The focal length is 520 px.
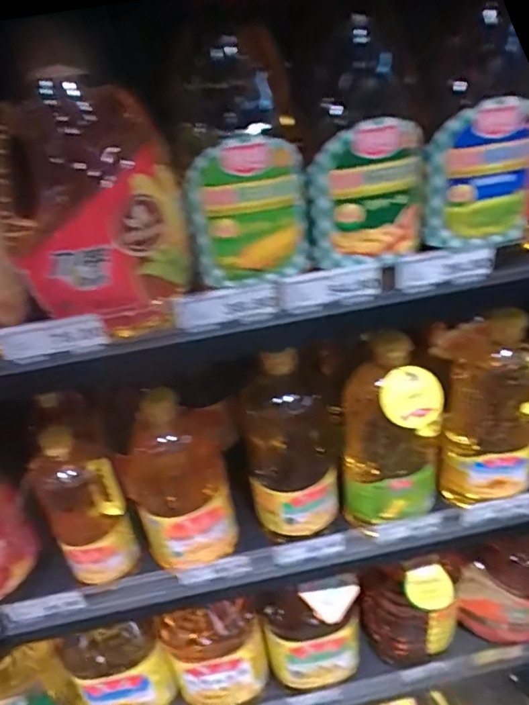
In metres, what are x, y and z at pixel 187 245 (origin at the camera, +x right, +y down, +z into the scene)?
(-0.068, -0.095, 0.464)

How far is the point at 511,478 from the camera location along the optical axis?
67.9 cm

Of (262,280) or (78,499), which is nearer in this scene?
(262,280)

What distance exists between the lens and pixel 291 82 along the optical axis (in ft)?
1.45

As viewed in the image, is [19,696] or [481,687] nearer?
[19,696]

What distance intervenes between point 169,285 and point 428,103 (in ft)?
0.90

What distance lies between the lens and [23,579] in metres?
0.67

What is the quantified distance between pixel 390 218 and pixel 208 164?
0.547ft

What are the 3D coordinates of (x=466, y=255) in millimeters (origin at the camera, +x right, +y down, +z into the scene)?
(186, -89, 482)

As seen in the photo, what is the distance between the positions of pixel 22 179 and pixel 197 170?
145mm

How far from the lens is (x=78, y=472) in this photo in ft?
2.01

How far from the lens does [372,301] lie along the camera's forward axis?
1.640ft

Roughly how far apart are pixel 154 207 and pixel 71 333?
0.445ft

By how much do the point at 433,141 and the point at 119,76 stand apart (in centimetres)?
26.0

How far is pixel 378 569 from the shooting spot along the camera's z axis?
2.647 feet

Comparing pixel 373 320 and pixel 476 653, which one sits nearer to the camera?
pixel 373 320

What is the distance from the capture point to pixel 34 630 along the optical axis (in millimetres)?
660

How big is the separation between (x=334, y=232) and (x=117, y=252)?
187mm

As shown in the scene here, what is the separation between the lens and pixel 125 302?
1.508ft

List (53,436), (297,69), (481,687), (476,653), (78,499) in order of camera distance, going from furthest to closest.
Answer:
(481,687), (476,653), (78,499), (53,436), (297,69)

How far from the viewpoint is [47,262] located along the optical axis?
1.432 ft

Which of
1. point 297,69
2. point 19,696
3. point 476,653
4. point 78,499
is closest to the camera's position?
point 297,69

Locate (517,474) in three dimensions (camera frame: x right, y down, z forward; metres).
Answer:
(0.327, 0.158, 0.679)
